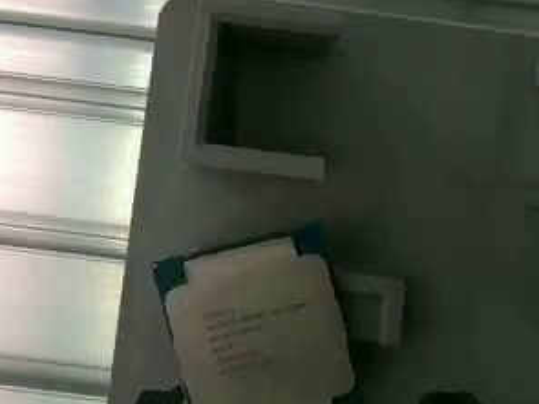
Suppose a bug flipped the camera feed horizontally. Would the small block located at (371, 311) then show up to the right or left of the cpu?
left
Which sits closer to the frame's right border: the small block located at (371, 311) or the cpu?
the small block
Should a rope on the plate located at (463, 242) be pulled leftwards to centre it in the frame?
yes
